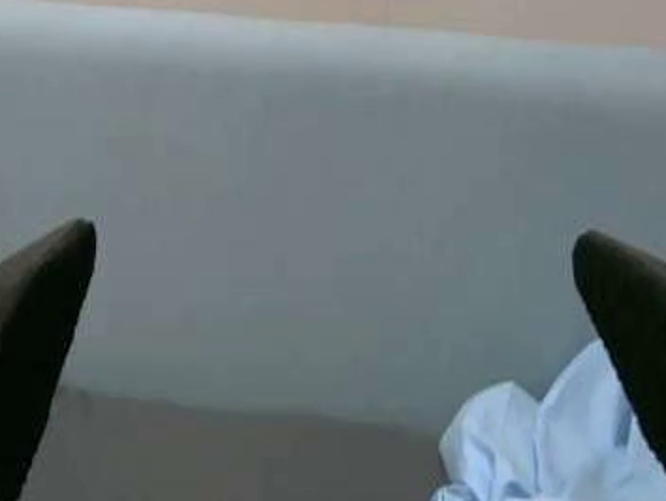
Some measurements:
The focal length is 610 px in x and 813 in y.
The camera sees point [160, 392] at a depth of 80.0 centimeters.
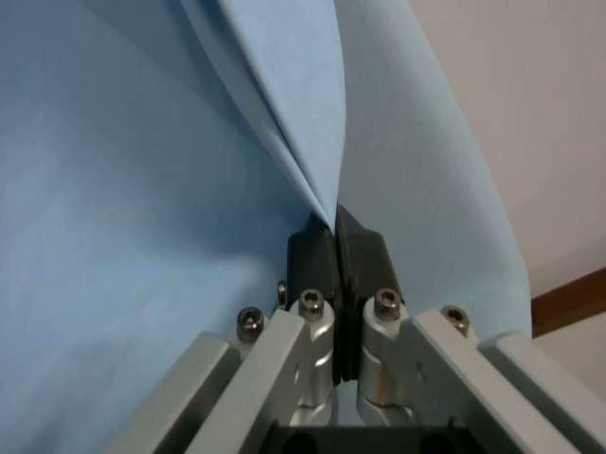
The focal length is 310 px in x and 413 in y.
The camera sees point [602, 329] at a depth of 62.8 centimeters.
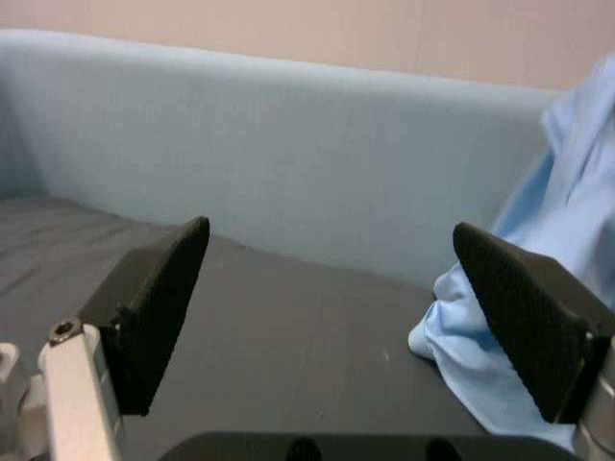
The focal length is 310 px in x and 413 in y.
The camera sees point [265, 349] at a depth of 51.9 centimeters.
